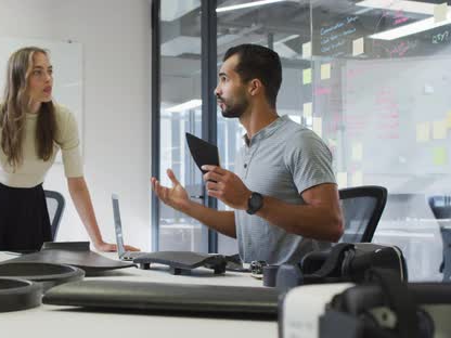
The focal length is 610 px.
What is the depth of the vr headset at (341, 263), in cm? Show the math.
Edges: (276, 271), (405, 260)
Actual size ≈ 16.2 cm
Size in the image = √((405 - 276)² + (271 - 260)²) = 129 px
Distance = focal length · actual size / size in the image = 610 · 16.2 / 129 = 76.6 cm
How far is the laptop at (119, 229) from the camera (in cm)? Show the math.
Edges: (112, 195), (137, 255)
Actual size ≈ 17.9 cm
Size in the image = √((137 - 112)² + (255 - 195)²) = 65 px
Distance = focal length · actual size / size in the image = 610 · 17.9 / 65 = 168.0 cm
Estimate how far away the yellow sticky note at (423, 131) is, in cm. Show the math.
Edges: (423, 122), (423, 141)
Actual size ≈ 8.1 cm
Size in the image = 141 - 122 = 19 px
Distance = focal length · actual size / size in the image = 610 · 8.1 / 19 = 260.1 cm
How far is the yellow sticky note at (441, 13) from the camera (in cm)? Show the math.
Edges: (440, 3), (440, 22)
Actual size ≈ 7.6 cm
Size in the image = 22 - 3 = 19 px
Distance = focal length · actual size / size in the image = 610 · 7.6 / 19 = 244.0 cm
